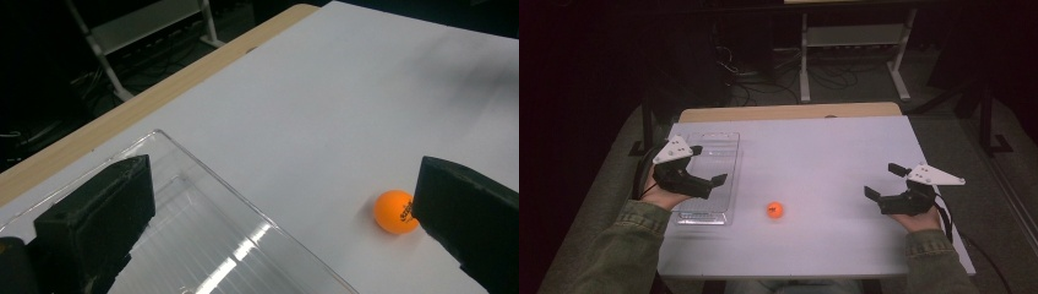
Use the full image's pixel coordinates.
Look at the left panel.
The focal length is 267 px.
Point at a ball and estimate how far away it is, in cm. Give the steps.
Position in the image: (397, 212)
Edge pixels: (389, 190), (399, 234)
Span in the image = sqrt((399 - 389)**2 + (234 - 190)**2) = 45 px
Physical span ~ 4.0 cm
Depth = focal length * physical span / span in the image = 267 * 4.0 / 45 = 23.7 cm
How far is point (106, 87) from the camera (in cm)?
173.3
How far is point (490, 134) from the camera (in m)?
0.327
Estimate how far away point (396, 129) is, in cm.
34.9
